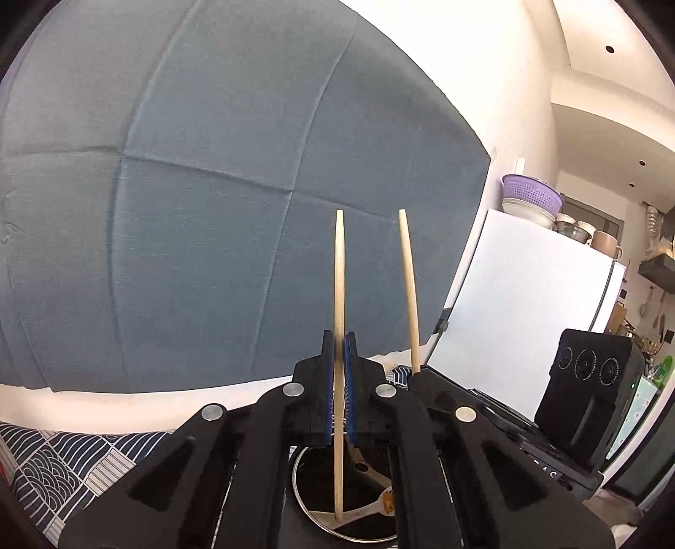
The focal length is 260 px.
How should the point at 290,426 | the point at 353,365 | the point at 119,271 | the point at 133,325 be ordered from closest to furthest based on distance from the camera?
the point at 290,426
the point at 353,365
the point at 119,271
the point at 133,325

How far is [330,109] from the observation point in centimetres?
28.9

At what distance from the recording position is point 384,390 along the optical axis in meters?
0.08

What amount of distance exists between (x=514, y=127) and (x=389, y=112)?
0.73m

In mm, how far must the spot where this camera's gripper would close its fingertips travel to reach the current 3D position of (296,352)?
316

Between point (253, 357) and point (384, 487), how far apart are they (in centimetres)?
26.9

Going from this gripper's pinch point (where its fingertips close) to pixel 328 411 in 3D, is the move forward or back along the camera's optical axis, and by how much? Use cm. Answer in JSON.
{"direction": "back", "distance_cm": 5.7}

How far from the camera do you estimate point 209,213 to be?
0.25m

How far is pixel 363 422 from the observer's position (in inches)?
2.76

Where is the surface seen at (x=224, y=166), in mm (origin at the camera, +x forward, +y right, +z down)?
(242, -119, -115)

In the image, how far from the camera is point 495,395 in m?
0.65

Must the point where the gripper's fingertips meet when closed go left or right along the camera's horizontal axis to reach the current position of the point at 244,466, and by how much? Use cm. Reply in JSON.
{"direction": "left", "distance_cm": 2.3}

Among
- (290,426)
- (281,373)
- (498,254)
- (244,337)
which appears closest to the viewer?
(290,426)

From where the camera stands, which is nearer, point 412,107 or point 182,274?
point 182,274

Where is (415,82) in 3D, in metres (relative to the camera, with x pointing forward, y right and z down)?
(0.349, 0.138, -0.335)

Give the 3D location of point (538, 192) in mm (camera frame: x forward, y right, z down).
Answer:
(575, 606, -245)

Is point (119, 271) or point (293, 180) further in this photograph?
point (293, 180)

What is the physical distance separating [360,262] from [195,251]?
0.26m

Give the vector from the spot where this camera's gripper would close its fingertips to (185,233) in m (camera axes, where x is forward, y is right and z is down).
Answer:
(0.112, -0.161, -0.079)

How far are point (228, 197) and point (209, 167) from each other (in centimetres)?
4.1

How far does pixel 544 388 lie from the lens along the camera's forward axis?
0.54 metres

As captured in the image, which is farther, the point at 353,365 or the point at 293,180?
the point at 293,180

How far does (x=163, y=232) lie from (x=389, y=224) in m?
0.35

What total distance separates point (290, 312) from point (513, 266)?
67.5cm

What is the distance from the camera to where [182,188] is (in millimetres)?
222

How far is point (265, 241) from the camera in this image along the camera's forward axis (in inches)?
12.17

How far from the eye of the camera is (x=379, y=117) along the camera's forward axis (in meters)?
0.34
